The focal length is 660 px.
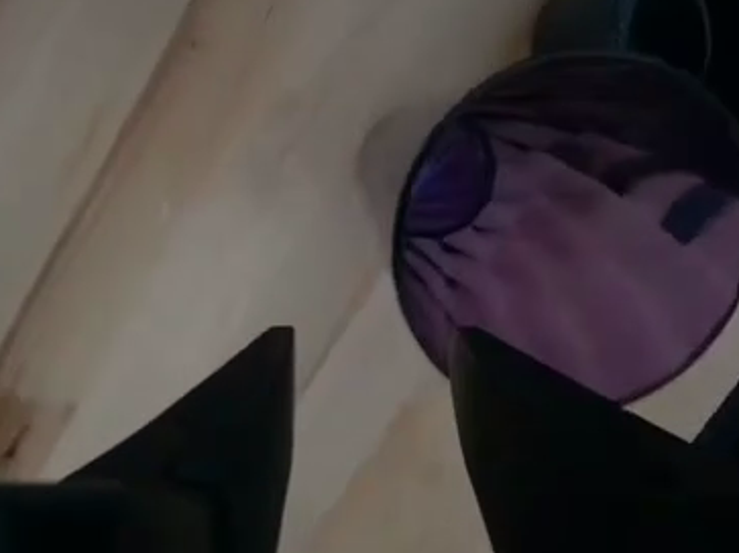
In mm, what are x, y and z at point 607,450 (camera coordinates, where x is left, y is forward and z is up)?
(-23, 67, -17)

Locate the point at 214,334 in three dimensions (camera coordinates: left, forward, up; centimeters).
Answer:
(7.8, 32.9, -2.9)

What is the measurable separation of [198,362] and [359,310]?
0.086 m

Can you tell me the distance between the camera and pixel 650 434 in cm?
7.1

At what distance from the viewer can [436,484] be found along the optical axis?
1.231 feet

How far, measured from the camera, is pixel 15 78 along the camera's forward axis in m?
0.281

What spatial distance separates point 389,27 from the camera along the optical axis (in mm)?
308

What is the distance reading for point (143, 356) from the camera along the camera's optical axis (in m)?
0.324

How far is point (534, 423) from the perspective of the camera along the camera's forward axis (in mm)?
76

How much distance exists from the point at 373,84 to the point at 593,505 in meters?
0.274

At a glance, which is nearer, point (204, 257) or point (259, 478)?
point (259, 478)

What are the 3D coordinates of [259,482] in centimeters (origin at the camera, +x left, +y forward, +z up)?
(1.4, 8.2, -2.6)

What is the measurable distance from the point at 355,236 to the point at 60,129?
0.149m

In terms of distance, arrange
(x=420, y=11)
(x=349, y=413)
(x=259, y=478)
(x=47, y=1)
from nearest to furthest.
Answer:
1. (x=259, y=478)
2. (x=47, y=1)
3. (x=420, y=11)
4. (x=349, y=413)

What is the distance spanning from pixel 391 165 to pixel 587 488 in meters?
0.270

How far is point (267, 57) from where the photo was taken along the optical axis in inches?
11.83

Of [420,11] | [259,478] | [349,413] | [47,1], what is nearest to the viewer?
[259,478]

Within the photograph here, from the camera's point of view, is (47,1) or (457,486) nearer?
(47,1)

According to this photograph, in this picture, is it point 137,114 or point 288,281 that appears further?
point 288,281

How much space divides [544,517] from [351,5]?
27.6 cm

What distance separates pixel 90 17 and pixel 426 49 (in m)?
0.156

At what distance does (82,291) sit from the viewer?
0.310m

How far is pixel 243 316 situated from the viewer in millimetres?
329
